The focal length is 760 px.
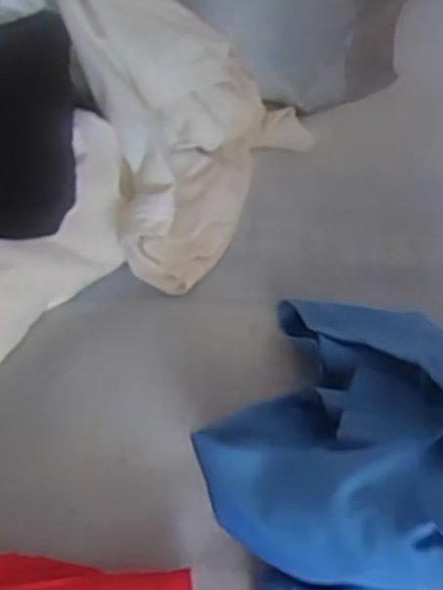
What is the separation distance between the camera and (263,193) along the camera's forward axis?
58.0 cm

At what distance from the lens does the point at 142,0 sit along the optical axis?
1.757ft

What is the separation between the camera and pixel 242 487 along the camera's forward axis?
40.5cm

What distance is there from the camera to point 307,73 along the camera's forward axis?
2.133 ft

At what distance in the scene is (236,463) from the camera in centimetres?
41.3

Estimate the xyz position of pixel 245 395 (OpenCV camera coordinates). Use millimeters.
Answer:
(16, 69, 505)

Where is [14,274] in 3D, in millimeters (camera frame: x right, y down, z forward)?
(-138, -12, 505)

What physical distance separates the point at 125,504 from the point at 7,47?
0.313m

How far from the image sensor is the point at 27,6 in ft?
1.719

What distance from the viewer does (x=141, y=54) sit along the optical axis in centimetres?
52.3

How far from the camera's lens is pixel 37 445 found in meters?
0.480

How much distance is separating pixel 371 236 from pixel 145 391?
215 millimetres

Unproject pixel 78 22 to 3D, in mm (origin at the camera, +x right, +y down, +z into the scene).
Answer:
(-92, -173, 513)

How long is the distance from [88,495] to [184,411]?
82 millimetres

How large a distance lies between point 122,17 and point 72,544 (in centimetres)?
34.0

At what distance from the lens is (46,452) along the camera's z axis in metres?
0.476

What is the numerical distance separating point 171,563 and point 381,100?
43.6 cm
